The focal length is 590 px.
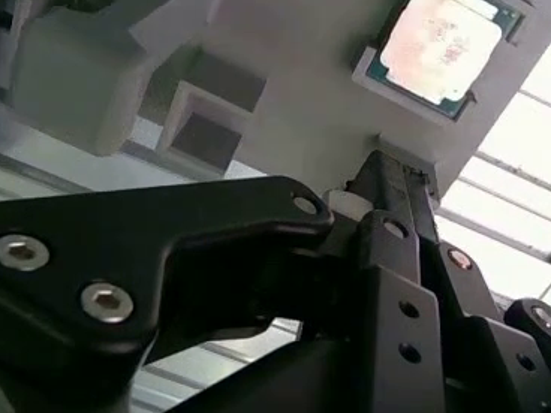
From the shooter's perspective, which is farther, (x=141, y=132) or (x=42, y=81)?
(x=141, y=132)

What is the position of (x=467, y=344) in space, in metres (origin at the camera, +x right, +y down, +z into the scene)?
(0.032, 0.023, 0.097)

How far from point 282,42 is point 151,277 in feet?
0.707

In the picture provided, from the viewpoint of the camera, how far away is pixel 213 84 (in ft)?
0.868

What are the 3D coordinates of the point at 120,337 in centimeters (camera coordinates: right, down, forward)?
(-1.8, 1.5, 7.0)

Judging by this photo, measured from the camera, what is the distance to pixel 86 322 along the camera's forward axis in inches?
2.75

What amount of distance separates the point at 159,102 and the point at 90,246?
0.232 m

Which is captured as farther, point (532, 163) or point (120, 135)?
point (532, 163)

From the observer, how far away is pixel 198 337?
104 millimetres

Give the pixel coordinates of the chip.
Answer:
[442,45]

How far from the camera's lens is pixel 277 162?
31.0 cm

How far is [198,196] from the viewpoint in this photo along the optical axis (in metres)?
0.102

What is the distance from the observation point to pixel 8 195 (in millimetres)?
355

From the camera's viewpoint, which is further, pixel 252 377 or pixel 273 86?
pixel 273 86

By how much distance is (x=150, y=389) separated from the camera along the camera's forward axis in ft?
1.393

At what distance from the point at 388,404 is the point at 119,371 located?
3.2 centimetres

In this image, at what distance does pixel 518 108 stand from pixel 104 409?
261 mm

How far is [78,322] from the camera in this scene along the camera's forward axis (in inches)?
2.73
